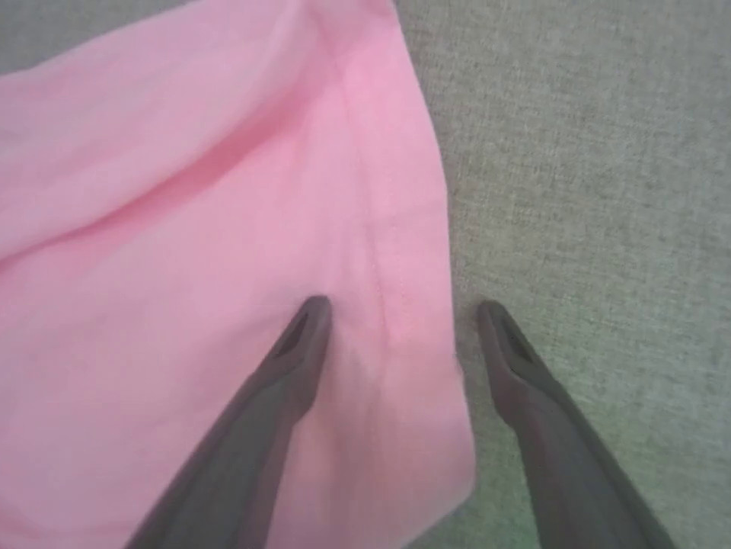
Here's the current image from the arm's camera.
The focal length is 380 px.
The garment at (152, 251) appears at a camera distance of 12.0cm.
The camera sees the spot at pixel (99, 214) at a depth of 12.3cm.
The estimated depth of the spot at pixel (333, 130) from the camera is 11.5cm.
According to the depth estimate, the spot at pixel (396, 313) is 10.5cm from the camera.
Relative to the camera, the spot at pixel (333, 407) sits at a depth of 10.4cm.
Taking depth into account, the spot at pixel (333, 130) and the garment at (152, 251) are 6.8cm apart.
